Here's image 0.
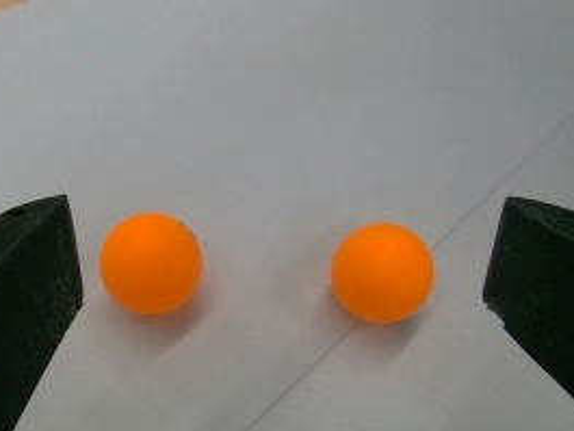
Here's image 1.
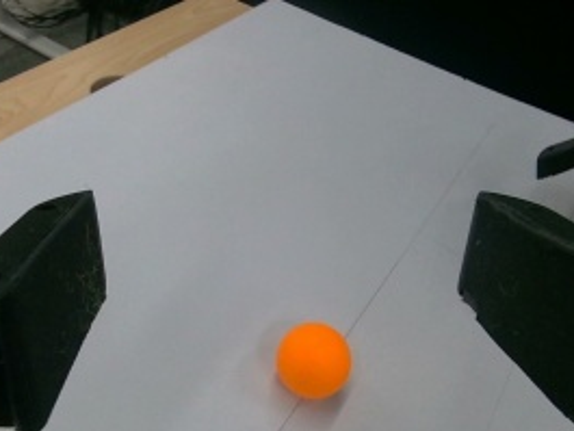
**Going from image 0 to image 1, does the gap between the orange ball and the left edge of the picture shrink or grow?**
grow

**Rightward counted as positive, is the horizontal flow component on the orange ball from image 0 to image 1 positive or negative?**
positive

